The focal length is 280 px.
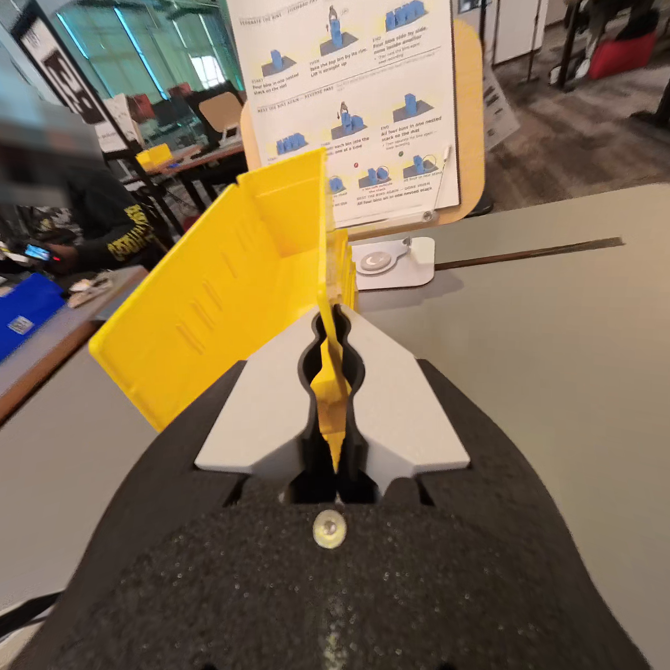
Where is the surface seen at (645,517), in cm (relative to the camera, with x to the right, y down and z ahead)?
(24.8, 14.5, 22.4)

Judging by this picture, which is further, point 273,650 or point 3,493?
point 3,493

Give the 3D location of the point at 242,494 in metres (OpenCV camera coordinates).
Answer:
(-0.019, 0.033, 0.059)

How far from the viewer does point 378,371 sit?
90 mm

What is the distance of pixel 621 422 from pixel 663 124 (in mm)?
2871

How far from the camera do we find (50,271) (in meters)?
0.904

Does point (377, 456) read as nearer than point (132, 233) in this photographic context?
Yes

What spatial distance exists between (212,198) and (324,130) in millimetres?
2854

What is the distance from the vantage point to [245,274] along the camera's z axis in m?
0.269

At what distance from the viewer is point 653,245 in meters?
0.415

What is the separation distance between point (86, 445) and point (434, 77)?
0.732 metres

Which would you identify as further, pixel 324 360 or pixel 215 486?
pixel 324 360

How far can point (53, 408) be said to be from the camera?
53.6cm

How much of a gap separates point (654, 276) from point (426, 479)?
1.729 feet

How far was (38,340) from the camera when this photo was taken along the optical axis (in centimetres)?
70.1

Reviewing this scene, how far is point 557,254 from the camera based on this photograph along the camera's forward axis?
1.497 ft

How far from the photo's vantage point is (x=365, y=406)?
3.09 inches

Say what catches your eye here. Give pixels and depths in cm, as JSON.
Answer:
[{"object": "wooden stand", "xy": [470, 126], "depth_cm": 36.8}, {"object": "yellow bin", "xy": [217, 290], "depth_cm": 22.2}]
